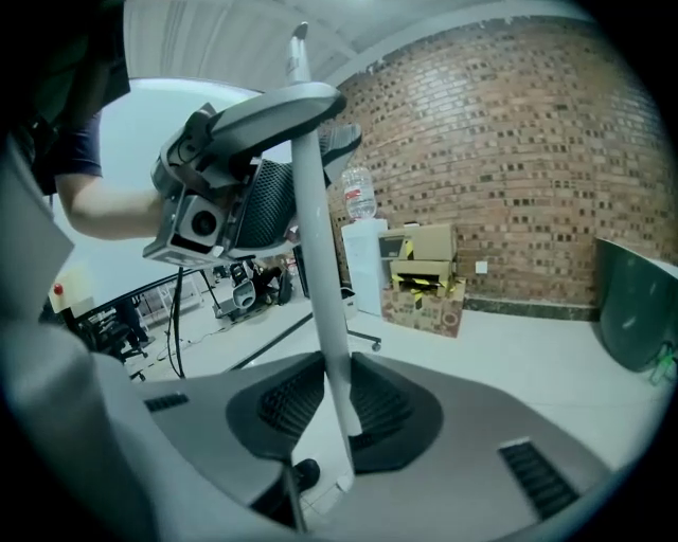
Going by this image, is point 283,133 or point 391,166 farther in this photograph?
point 391,166

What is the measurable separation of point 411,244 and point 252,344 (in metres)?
1.547

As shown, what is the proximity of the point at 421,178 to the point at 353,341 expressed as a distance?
137.0cm

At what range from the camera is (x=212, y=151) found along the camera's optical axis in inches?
3.13

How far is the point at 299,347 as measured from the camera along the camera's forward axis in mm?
1171

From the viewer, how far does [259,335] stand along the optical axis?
4.650 ft

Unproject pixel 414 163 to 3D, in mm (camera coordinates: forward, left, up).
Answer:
(1070, -610, 840)

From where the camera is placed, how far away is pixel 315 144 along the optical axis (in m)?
0.082

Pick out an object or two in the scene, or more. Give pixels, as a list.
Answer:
- green bin (636, 303)

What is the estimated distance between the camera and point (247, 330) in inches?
59.55

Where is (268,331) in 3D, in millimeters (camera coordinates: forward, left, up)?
(1451, 684, -621)

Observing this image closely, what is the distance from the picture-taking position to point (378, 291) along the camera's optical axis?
1.273 m

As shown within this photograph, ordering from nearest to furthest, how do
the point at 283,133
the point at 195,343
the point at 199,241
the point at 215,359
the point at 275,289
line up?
1. the point at 283,133
2. the point at 199,241
3. the point at 215,359
4. the point at 195,343
5. the point at 275,289

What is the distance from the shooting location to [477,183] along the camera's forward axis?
32.57 inches

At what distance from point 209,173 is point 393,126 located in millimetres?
1574

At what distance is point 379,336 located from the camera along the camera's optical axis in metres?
1.133

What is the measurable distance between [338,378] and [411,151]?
1.507 meters

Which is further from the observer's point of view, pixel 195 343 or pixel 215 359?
pixel 195 343
